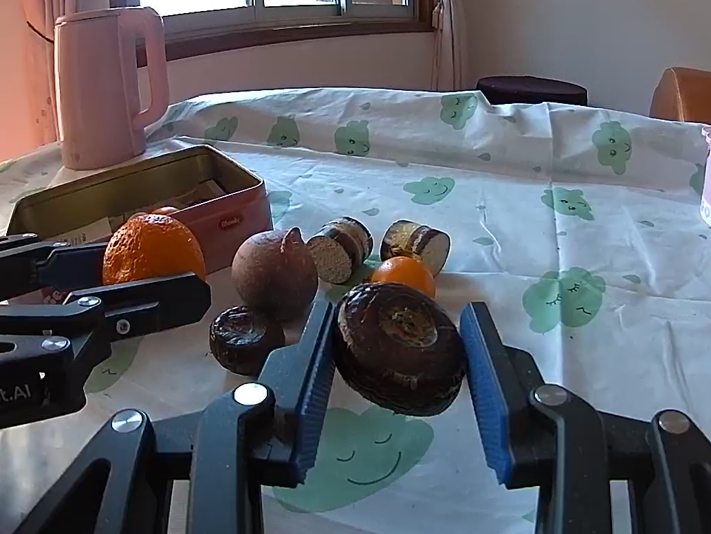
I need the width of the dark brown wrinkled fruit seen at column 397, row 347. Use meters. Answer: approx. 0.036 m
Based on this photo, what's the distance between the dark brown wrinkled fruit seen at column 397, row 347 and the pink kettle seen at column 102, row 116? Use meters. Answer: approx. 0.554 m
